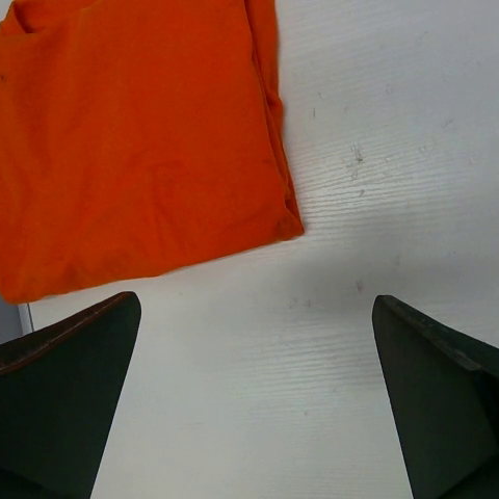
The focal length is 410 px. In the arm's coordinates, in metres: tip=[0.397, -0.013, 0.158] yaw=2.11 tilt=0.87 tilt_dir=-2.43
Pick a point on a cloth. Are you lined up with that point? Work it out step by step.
Cloth: pixel (113, 125)
Where the gripper would land if lowered straight down: (304, 274)
Offset right in the picture ≈ -0.135 m
Offset up in the picture ≈ 0.107 m
Picture right, in the arm's axes = (cos(yaw), sin(yaw)) = (cos(2.11), sin(2.11)) = (-0.513, 0.858)
Picture up, in the arm's axes = (-sin(yaw), cos(yaw)) = (-0.858, -0.513)
Move = offset right * picture right + offset up * picture up = -0.135 * (-0.513, 0.858) + 0.107 * (-0.858, -0.513) = (-0.023, -0.171) m
Goal = tip + move = (0.397, -0.013) + (-0.023, -0.171) = (0.374, -0.184) m
Distance to move = sqrt((-0.023)^2 + (-0.171)^2) = 0.173 m
Lined up (within 0.02 m)? 0.173 >= 0.02, so no
